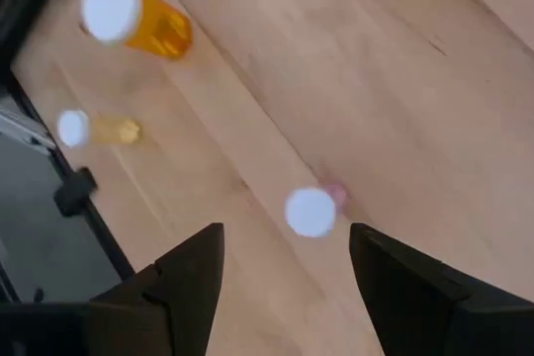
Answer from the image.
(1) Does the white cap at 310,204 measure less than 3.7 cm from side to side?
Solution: Yes
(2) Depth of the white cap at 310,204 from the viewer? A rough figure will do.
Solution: I'd say 17 cm.
